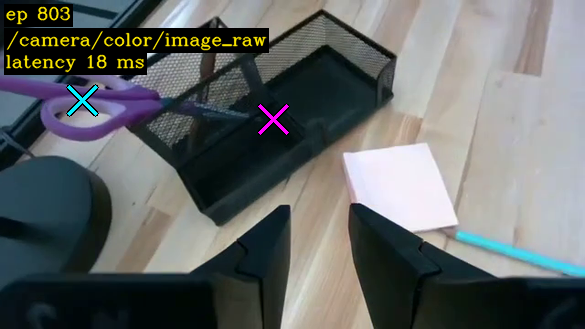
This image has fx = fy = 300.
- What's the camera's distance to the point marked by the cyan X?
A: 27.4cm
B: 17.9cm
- B
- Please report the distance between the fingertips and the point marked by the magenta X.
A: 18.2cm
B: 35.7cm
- A
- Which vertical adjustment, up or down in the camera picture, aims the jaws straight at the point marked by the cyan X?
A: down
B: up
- B
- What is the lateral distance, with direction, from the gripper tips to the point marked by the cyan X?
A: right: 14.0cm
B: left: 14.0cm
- B
